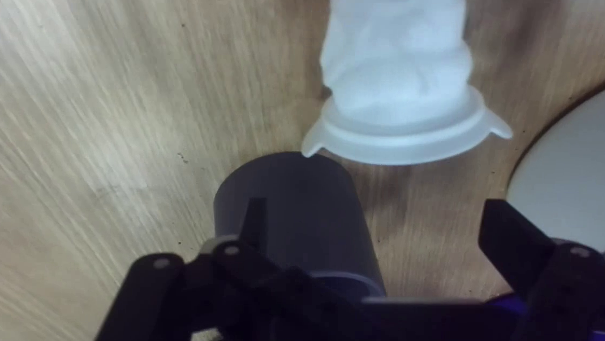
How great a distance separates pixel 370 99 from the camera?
0.474 feet

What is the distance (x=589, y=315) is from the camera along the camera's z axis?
3.32 inches

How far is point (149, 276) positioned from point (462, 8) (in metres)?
0.130

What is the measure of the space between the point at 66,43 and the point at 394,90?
0.139m

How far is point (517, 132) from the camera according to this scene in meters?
0.247

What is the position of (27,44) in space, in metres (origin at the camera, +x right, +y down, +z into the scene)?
(-0.116, -0.053, 0.166)

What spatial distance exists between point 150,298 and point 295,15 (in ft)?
0.431

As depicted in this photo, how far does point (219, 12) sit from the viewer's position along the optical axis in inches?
6.63

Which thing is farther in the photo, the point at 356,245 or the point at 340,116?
the point at 356,245

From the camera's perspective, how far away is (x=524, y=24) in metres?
0.194

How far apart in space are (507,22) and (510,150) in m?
0.095

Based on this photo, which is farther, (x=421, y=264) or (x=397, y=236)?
(x=421, y=264)

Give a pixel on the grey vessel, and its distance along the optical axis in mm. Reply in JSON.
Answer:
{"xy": [294, 214], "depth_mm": 198}

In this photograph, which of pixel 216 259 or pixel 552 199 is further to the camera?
pixel 552 199

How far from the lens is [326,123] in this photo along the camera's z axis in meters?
0.163

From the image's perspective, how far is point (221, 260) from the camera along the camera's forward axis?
0.111 metres

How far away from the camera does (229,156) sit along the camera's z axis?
224 mm

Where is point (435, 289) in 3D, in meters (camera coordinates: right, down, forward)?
(0.125, 0.111, 0.373)
